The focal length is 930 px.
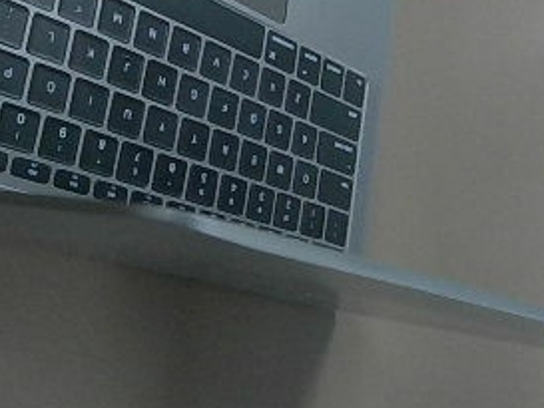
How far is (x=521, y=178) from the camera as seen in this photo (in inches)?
24.64

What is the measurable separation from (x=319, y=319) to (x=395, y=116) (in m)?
0.127

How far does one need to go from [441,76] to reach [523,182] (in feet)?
0.371

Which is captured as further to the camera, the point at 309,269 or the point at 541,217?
the point at 541,217

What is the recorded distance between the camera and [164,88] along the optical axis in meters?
0.389

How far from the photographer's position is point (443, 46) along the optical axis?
56.2 cm

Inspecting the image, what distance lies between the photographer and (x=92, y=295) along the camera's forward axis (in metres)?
0.376

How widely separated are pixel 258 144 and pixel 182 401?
12.0 centimetres

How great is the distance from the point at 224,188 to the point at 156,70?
0.063 meters

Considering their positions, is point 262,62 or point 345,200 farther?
point 345,200

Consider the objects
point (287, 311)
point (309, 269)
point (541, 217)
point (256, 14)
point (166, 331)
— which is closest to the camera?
point (309, 269)

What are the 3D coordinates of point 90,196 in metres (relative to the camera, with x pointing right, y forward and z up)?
(-0.072, 0.363, 0.003)

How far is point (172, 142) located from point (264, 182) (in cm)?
5.9

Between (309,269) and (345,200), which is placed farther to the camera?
(345,200)

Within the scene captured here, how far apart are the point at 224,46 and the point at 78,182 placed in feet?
0.327

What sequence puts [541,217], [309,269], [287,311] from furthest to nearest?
1. [541,217]
2. [287,311]
3. [309,269]

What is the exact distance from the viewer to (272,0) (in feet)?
1.438

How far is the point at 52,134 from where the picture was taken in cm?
35.0

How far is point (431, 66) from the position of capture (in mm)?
552

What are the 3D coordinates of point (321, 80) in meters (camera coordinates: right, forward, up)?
(0.025, 0.465, 0.062)

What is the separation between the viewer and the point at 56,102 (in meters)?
0.351

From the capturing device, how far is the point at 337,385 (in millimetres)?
487

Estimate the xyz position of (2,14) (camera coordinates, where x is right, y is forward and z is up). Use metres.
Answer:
(-0.099, 0.334, 0.070)
